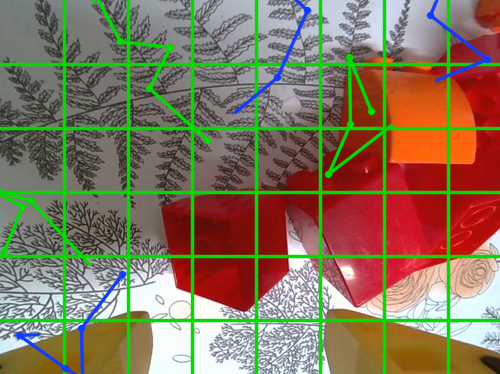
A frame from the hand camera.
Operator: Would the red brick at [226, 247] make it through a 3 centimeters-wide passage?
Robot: no
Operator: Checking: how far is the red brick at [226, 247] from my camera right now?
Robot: around 10.6 centimeters
